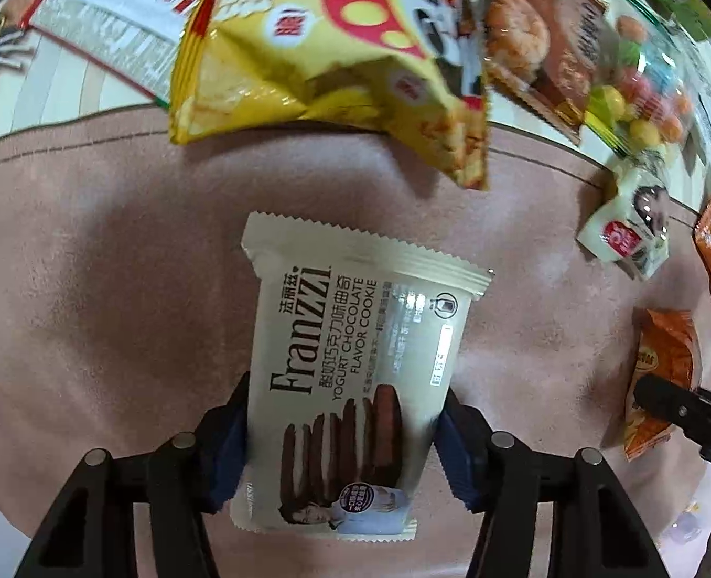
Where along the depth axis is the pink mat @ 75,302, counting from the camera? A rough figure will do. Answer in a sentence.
The z-distance from the camera to the pink mat @ 75,302 is 10 cm.
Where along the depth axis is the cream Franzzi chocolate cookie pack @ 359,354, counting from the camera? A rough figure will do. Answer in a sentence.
The z-distance from the camera to the cream Franzzi chocolate cookie pack @ 359,354 is 10 cm.
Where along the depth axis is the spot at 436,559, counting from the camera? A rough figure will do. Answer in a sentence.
The z-distance from the camera to the spot at 436,559 is 15 cm.
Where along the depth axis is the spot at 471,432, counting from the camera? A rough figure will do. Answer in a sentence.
The z-distance from the camera to the spot at 471,432 is 9 cm.
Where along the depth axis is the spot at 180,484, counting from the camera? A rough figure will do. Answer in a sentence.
The z-distance from the camera to the spot at 180,484 is 6 cm.
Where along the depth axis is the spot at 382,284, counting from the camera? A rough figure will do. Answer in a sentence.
The z-distance from the camera to the spot at 382,284 is 9 cm.
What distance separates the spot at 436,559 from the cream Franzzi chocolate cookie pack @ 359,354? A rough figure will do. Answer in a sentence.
A straight line from the spot at 436,559 to the cream Franzzi chocolate cookie pack @ 359,354 would be 17 cm long.
